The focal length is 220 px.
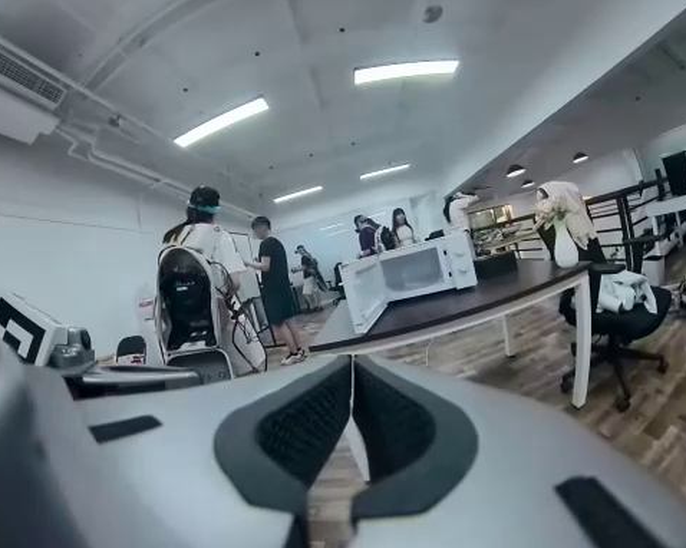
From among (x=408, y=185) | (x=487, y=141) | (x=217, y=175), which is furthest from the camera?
(x=408, y=185)

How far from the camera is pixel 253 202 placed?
5617mm

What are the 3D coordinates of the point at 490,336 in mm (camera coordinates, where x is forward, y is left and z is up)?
(1857, -1431, -644)

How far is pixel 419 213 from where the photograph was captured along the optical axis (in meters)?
5.272

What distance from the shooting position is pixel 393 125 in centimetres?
418.6

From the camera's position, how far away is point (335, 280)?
538.0 cm

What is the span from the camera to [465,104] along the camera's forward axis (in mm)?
3131

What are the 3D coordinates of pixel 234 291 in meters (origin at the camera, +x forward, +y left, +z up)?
(1.130, 0.593, -0.106)

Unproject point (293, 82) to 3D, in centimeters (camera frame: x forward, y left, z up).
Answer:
(248.0, 77.7, 282.8)

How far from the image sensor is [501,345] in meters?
1.619

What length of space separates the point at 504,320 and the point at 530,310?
1053mm

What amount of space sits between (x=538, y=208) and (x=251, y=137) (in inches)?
180.29

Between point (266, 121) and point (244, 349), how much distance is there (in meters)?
3.874

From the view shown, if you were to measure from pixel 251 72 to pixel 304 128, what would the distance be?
5.715 ft

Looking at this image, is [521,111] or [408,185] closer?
[521,111]

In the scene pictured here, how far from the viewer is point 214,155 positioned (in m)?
3.782

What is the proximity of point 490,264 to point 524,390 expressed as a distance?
858mm

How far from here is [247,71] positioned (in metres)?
2.044

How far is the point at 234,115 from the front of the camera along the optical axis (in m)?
1.911

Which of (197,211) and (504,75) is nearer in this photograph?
(197,211)

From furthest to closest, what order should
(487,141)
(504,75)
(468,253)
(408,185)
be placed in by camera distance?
(408,185), (487,141), (504,75), (468,253)

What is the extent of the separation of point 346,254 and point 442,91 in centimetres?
417.9

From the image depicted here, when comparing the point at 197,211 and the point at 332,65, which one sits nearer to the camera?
the point at 197,211
